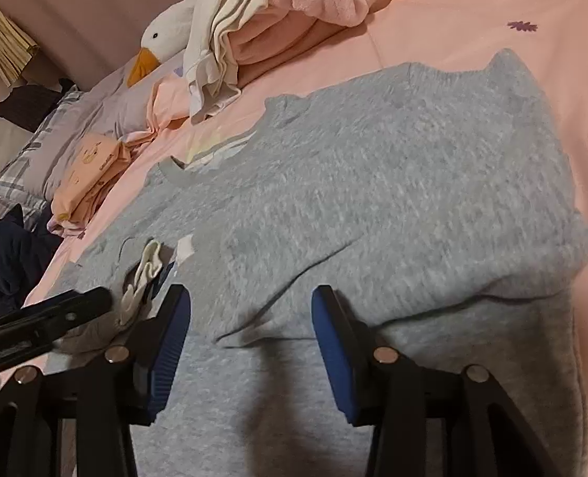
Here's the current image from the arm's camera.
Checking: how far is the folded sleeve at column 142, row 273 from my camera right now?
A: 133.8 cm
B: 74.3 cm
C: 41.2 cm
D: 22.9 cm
D

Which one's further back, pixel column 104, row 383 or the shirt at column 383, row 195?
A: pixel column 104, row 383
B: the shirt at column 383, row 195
B

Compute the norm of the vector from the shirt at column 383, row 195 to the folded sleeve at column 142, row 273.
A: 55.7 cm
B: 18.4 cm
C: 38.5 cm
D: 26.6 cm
B

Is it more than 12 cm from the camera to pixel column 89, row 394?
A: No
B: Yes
A

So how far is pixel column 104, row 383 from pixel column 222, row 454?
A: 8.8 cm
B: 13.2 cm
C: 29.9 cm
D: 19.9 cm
A

